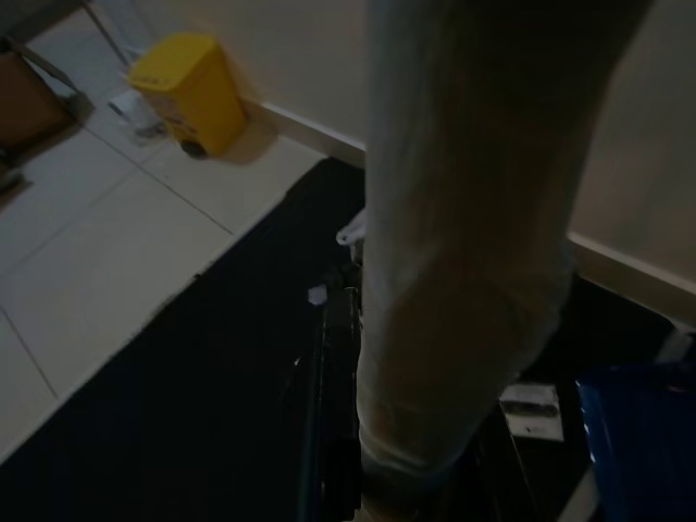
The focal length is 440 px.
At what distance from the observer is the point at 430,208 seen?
0.159 feet

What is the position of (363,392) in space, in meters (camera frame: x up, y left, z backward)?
(-0.019, -0.002, -0.064)

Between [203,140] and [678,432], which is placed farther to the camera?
[203,140]

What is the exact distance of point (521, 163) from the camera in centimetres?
4.4

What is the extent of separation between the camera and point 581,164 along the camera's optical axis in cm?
4.5

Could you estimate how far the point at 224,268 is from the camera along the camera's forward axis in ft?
3.382

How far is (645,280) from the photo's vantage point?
0.753 m

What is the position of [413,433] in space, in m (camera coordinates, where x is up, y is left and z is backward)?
(-0.024, -0.009, -0.062)

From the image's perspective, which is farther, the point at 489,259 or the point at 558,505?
the point at 558,505

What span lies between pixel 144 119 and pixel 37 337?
0.703 meters

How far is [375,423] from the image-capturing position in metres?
0.063

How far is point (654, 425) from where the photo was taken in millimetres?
687

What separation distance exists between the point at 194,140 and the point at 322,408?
1302 millimetres

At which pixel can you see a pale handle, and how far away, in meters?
(469, 240), 0.048 meters

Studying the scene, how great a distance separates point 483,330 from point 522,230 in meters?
0.013

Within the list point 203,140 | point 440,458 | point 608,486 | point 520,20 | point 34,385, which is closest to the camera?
point 520,20

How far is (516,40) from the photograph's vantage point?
0.040m

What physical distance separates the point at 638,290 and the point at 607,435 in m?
0.265
